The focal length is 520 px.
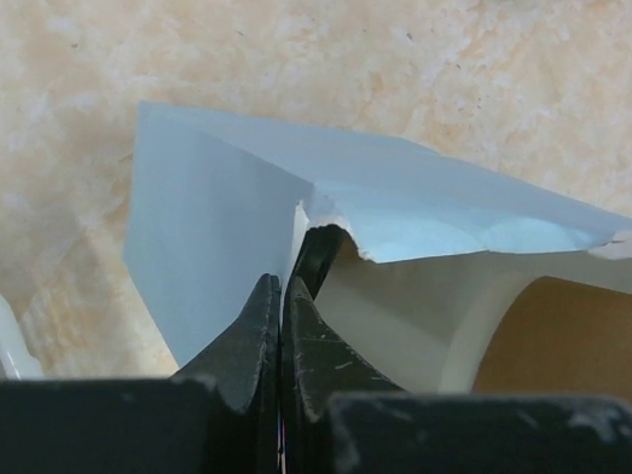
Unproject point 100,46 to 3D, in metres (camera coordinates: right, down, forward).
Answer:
(-0.165, -0.145, 0.384)

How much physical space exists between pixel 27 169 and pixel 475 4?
16.70 inches

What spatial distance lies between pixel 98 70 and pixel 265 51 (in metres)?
0.134

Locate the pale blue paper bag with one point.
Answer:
(220,223)

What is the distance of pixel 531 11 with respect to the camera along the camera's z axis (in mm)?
524

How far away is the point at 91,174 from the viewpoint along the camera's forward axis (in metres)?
0.380

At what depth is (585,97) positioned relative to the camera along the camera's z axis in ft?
1.784

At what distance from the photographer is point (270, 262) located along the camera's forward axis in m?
0.156

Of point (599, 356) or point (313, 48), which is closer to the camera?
point (599, 356)

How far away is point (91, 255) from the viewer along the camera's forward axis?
378 millimetres

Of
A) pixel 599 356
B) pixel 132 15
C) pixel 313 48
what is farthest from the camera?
pixel 313 48

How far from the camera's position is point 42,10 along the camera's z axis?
1.213 ft

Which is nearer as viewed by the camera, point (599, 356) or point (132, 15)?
point (599, 356)

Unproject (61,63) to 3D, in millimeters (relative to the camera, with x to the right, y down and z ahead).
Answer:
(-191, -130, 373)

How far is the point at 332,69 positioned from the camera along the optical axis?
44.9cm

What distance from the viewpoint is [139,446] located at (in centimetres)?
3.1

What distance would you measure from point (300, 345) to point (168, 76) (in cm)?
35.8

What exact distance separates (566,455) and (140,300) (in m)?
0.389
